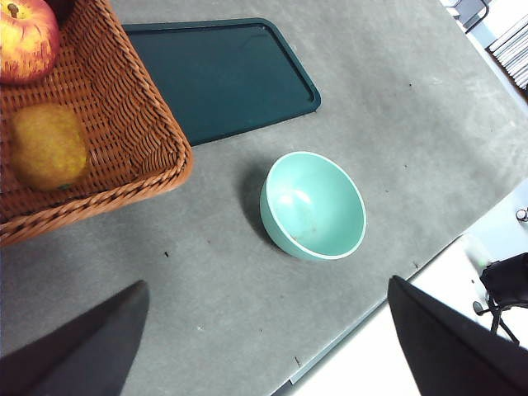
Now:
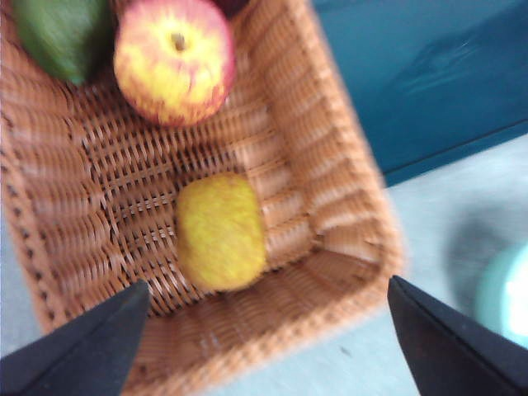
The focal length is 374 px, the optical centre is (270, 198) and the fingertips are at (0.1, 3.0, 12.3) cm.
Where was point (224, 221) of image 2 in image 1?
[51, 127]
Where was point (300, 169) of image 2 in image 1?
[119, 121]
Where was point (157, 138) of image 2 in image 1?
out of view
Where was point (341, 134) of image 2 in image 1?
[142, 83]
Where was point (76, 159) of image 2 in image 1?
out of view
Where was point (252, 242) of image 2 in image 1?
[76, 144]
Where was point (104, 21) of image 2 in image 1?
out of view
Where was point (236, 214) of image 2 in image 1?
[61, 125]
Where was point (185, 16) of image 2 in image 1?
out of view
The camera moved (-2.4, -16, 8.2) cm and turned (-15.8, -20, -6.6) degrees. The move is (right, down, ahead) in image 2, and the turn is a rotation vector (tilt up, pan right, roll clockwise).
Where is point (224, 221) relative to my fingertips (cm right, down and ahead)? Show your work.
In image 1: (51, 127)
Lens distortion: small
Corrected for the turn = (51, 127) rotated by (15.8, 20, 6.6) degrees = (204, 10)
Disparity in y = 10 − 221 = -211 px
Pixels from centre = 10 − 198 = -188 px
Depth = (focal length × move down − pixels from centre × move ahead) / disparity = (374 × (-16) − (-188) × 8.2) / (-211) = (-5984 − (-1541.6)) / (-211) = -4442.4 / (-211) = 21.1 cm
Right of the camera = (x − centre x) × depth / focal length = (224 − 270) × 21.1 / 374 = -2.6 cm
Down from the camera = (y − centre y) × depth / focal length = (221 − 198) × 21.1 / 374 = 1.3 cm
From the fingertips = (right, down, depth) − fingertips = (-2.6, 1.3, 21.1) − (0.1, 3.0, 12.3) = (-2.7, -1.7, 8.8) cm
Would closing now pinch that exact spot? no
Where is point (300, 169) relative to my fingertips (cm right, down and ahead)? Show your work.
In image 1: (119, 121)
Lens distortion: small
Corrected for the turn = (119, 121) rotated by (15.8, 20, 6.6) degrees = (266, 3)
Disparity in y = 3 − 169 = -166 px
Pixels from centre = 3 − 198 = -195 px
Depth = (focal length × move down − pixels from centre × move ahead) / disparity = (374 × (-16) − (-195) × 8.2) / (-166) = (-5984 − (-1599)) / (-166) = -4385 / (-166) = 26.4 cm
Right of the camera = (x − centre x) × depth / focal length = (300 − 270) × 26.4 / 374 = 2.1 cm
Down from the camera = (y − centre y) × depth / focal length = (169 − 198) × 26.4 / 374 = -2.0 cm
From the fingertips = (right, down, depth) − fingertips = (2.1, -2.0, 26.4) − (0.1, 3.0, 12.3) = (2.0, -5.0, 14.1) cm
Would closing now pinch that exact spot? no
